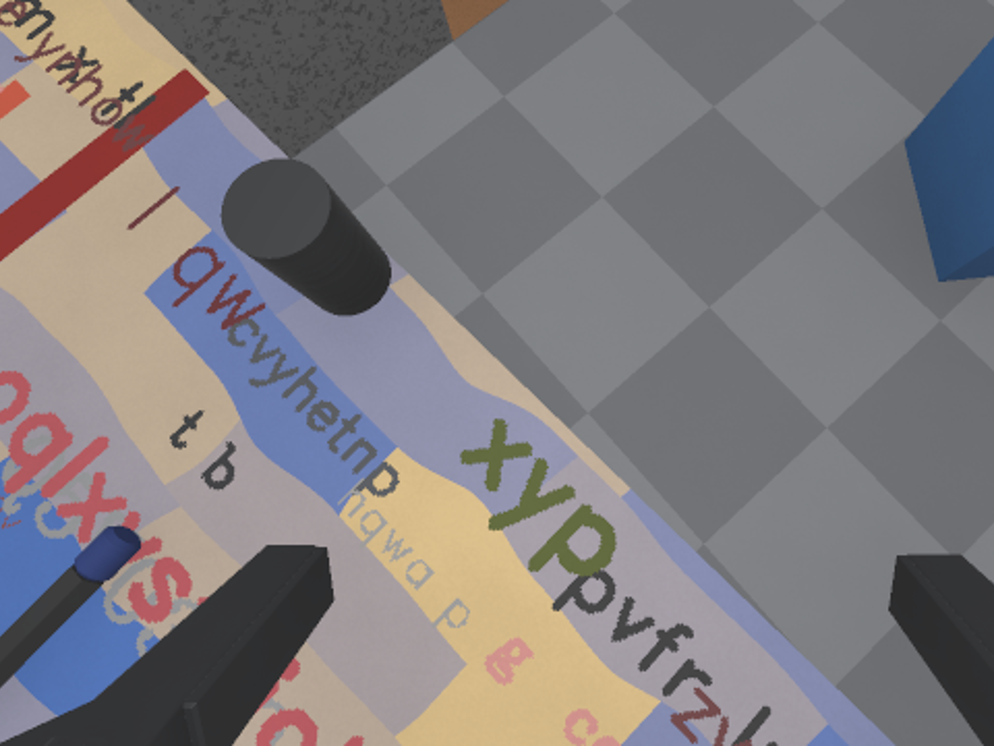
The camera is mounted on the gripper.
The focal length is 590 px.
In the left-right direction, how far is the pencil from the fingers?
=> left: 0.106 metres
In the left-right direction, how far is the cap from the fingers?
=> left: 0.051 metres
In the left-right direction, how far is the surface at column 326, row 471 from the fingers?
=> left: 0.058 metres
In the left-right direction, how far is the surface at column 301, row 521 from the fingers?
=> left: 0.062 metres
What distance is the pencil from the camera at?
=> 0.109 metres
